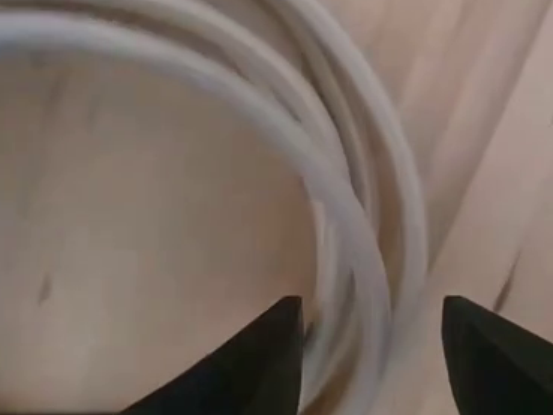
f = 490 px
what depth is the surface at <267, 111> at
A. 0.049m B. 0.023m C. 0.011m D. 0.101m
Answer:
D
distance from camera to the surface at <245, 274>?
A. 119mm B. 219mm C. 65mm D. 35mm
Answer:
A
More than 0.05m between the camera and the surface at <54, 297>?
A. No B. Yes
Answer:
B
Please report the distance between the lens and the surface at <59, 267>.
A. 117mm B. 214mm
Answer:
A
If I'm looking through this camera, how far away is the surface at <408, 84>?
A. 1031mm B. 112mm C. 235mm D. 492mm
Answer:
B
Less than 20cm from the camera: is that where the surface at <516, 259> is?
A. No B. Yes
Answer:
B
